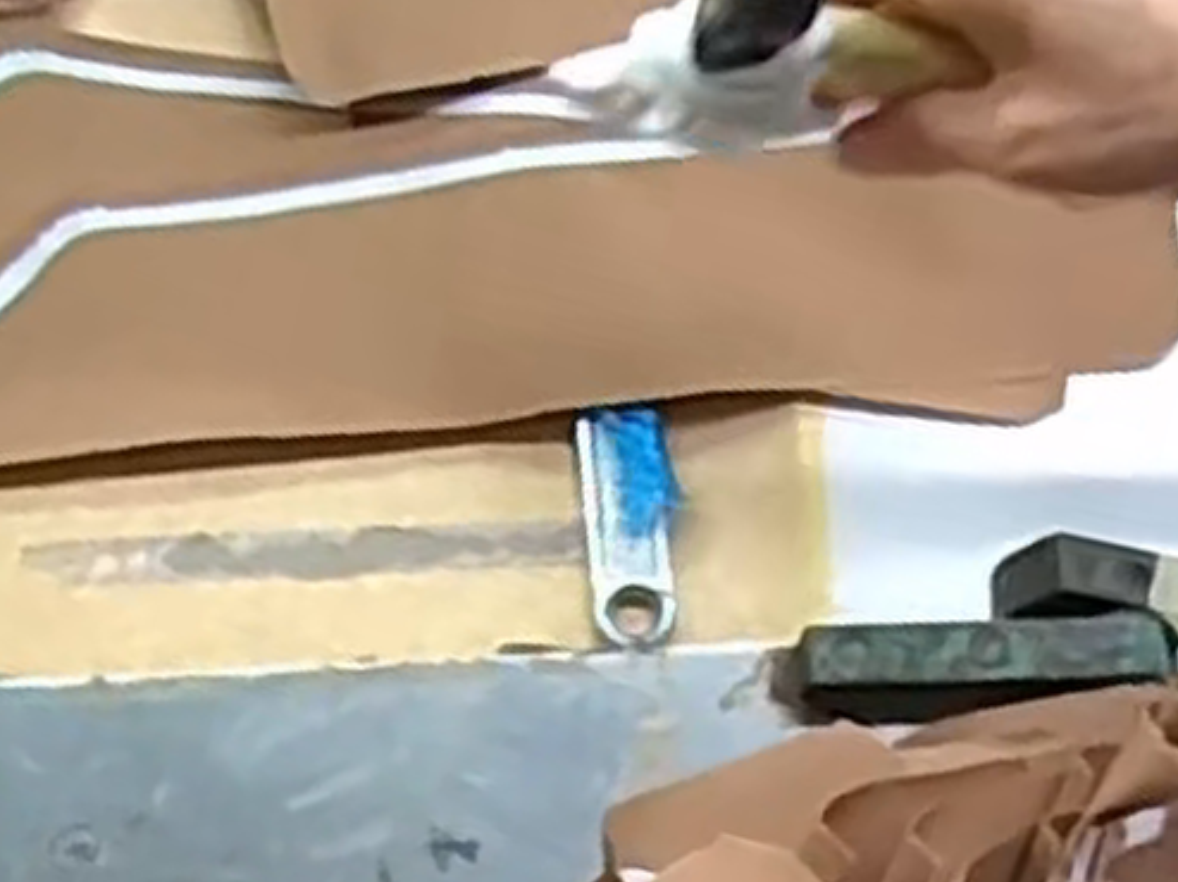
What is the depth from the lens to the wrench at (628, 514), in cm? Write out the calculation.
Edge pixels: (620, 409), (644, 651)
Real size across the view ≈ 7.4 cm
Size in pixels = √((644 - 620)² + (651 - 409)²) = 243 px
Focal length ≈ 1900 px
Distance from the camera = focal length × real size / size in pixels = 1900 × 7.4 / 243 = 57.9 cm
